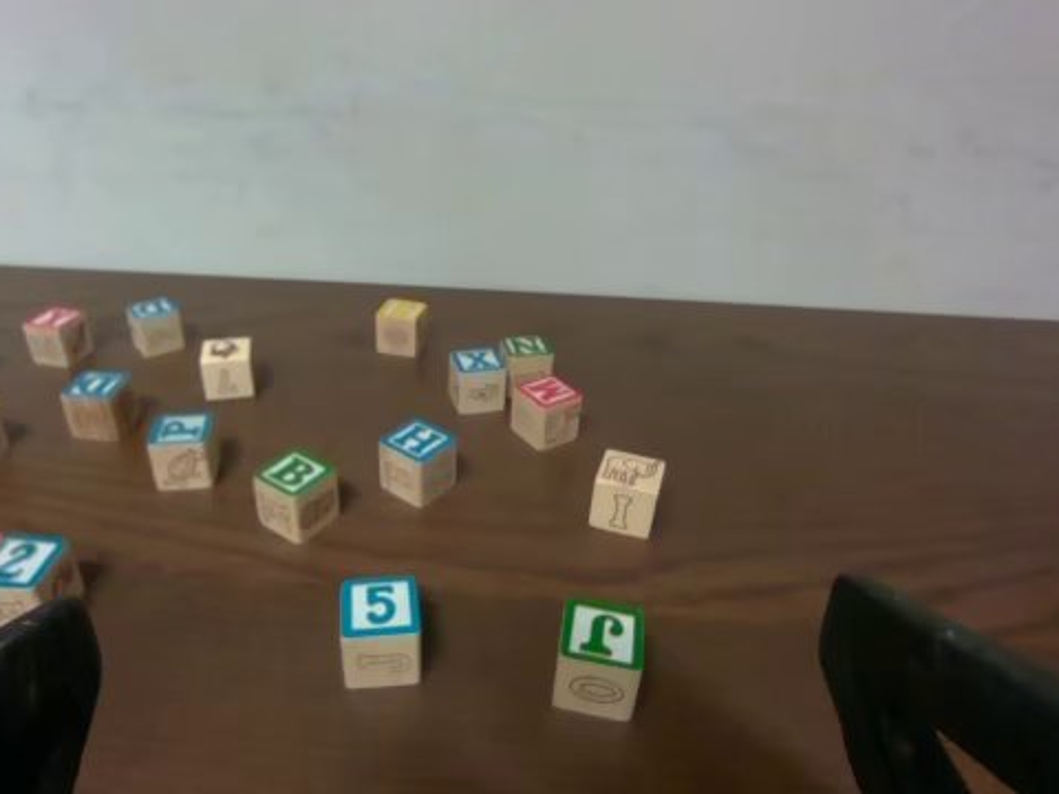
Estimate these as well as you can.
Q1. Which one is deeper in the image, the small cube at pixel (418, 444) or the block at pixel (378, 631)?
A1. the small cube

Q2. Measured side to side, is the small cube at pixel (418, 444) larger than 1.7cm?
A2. yes

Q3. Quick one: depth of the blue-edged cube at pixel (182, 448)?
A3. 36.7cm

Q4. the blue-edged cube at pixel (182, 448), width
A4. 3.4cm

